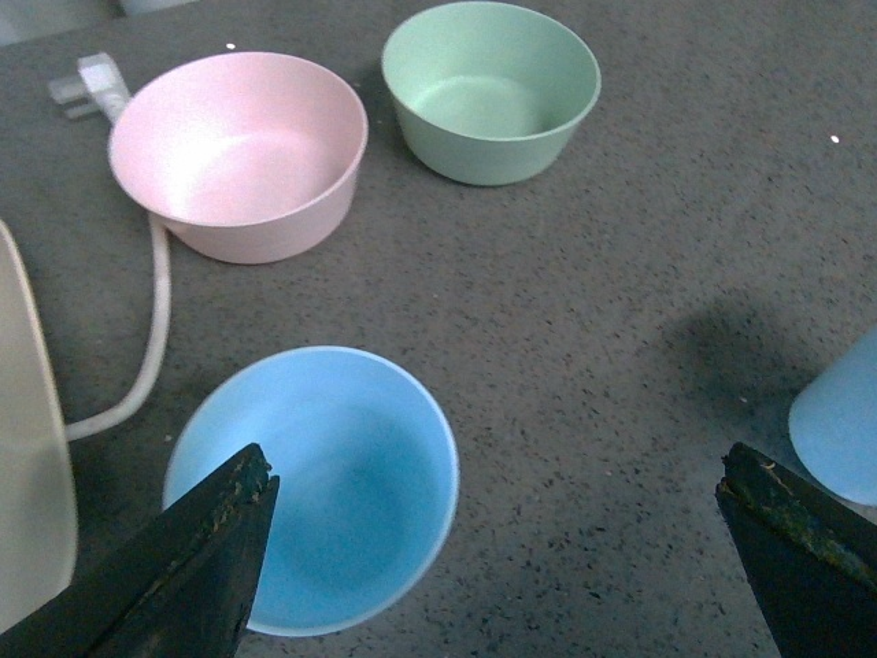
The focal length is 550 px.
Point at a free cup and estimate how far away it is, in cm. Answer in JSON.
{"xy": [495, 82], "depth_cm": 35.6}
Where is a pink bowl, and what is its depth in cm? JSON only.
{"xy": [239, 147], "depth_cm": 31.0}
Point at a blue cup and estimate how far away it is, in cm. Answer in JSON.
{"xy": [330, 540], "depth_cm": 21.5}
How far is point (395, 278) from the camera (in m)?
0.279
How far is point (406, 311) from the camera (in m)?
0.270
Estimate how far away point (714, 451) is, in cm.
24.3
